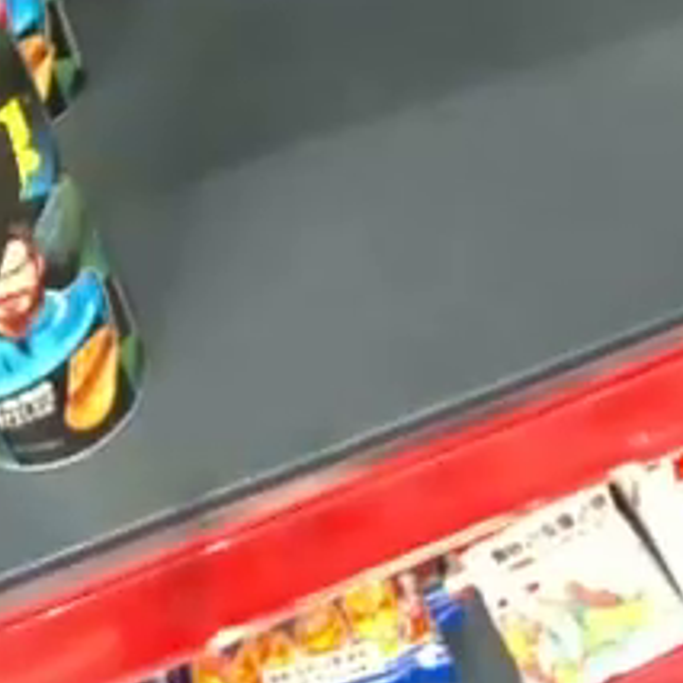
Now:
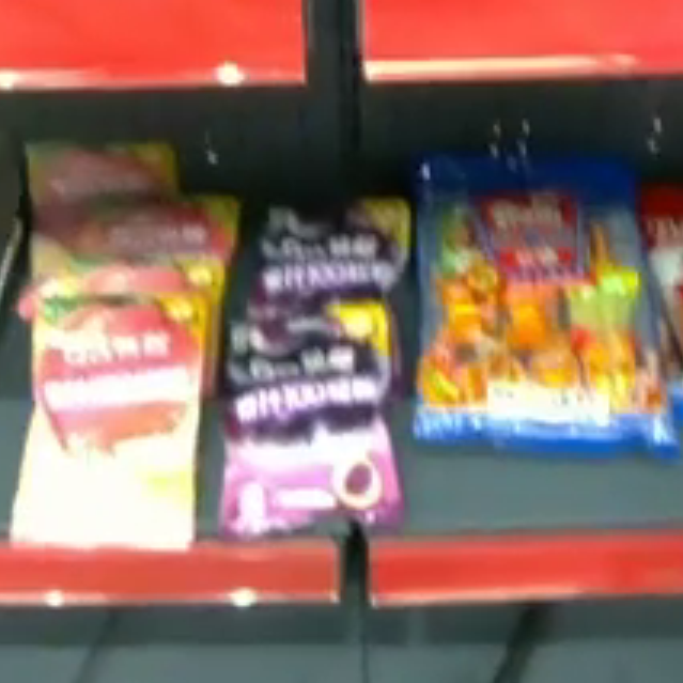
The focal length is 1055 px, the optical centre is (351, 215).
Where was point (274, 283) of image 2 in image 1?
hidden
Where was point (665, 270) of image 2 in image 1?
hidden
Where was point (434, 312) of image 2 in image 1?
hidden
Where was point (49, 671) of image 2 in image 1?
out of view
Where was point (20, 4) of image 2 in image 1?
out of view
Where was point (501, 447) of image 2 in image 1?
out of view
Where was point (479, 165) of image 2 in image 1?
hidden
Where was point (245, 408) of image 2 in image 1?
out of view
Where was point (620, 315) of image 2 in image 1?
hidden
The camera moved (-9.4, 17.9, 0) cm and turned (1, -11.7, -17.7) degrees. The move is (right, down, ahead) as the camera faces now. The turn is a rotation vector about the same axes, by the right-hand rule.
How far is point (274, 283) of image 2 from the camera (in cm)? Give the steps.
Same point in image 1: hidden, so can't triangulate
Depth ≈ 72.0 cm
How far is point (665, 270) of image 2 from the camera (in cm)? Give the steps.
Same point in image 1: hidden, so can't triangulate
Depth ≈ 71.0 cm
